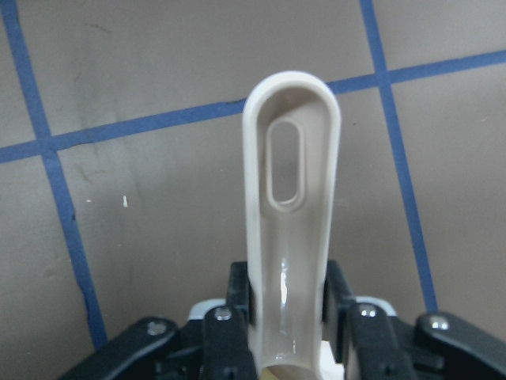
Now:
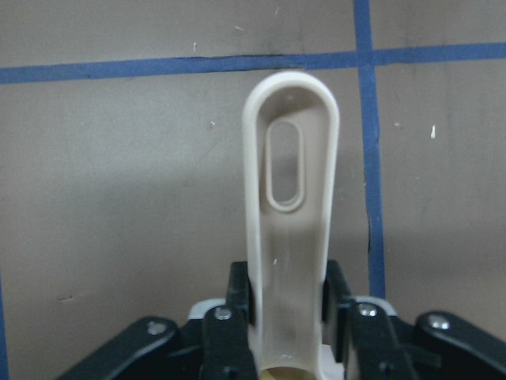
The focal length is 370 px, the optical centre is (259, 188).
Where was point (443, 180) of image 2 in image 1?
[144, 242]
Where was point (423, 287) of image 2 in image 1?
hidden
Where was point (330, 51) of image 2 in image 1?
[13, 144]
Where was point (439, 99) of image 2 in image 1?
[125, 171]
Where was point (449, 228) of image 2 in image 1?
[157, 284]
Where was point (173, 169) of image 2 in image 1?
out of view
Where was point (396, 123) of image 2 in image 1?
[89, 199]
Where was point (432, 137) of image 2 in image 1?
[126, 206]
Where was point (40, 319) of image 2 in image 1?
out of view
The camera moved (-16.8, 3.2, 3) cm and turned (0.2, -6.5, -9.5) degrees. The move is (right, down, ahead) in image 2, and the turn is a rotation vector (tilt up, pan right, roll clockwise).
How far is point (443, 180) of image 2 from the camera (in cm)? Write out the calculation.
Same point in image 1: (144, 242)
Lens distortion: small
With the camera's turn undone = (144, 242) rotated by (-0.2, 6.5, 9.5) degrees = (181, 226)
Shift in x = 181 - 443 = -262 px
Pixels from centre = 181 - 259 = -78 px
Depth = (focal length * move right - pixels from centre * move ahead) / shift = (370 * (-16.8) - (-78) * 3) / (-262) = (-6216 - (-234)) / (-262) = -5982 / (-262) = 22.8 cm
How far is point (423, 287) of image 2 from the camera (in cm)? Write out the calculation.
Same point in image 1: hidden, so can't triangulate
Depth ≈ 23.0 cm
